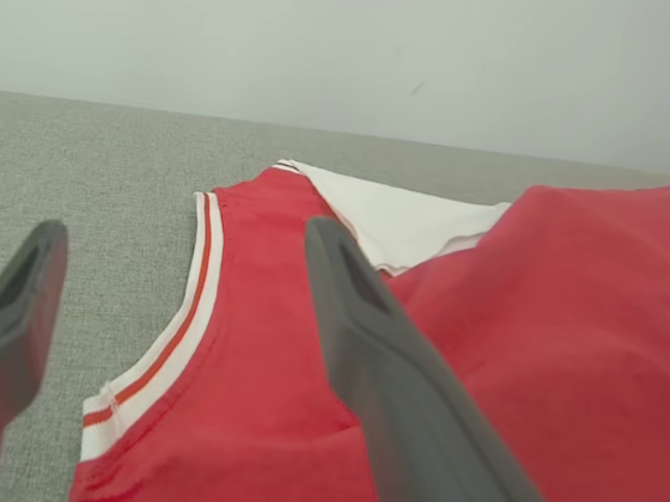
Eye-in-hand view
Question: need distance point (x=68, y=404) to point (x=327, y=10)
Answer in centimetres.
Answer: approx 50.5 cm

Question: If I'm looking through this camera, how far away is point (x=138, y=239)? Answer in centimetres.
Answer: Maybe 28.0 cm.

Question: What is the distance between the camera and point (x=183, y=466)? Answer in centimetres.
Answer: Somewhere near 18.0 cm.

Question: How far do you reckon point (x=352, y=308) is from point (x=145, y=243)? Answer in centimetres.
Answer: About 21.2 cm apart.

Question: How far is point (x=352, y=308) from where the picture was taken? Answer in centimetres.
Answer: Depth: 8.9 cm.

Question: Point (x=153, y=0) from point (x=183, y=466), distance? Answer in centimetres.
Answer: The distance is about 49.8 cm.

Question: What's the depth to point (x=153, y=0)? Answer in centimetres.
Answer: Roughly 54.2 cm.

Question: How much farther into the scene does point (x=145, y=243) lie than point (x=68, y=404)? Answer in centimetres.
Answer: Estimated 7.9 cm.

